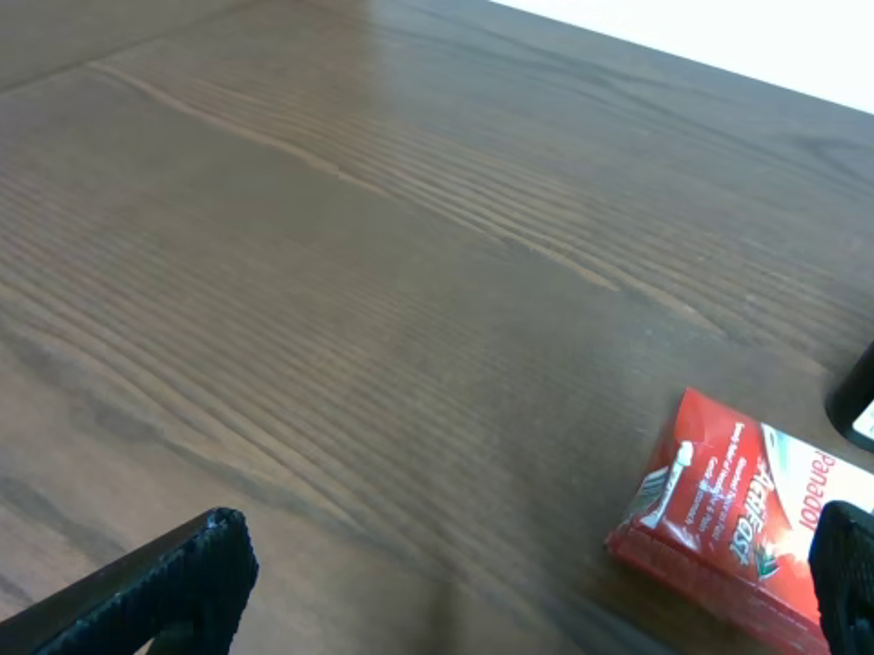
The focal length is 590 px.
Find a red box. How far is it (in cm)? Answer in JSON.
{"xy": [738, 488], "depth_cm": 21.5}
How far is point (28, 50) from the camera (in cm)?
46.4
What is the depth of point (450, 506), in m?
0.237
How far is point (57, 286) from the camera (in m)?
0.298
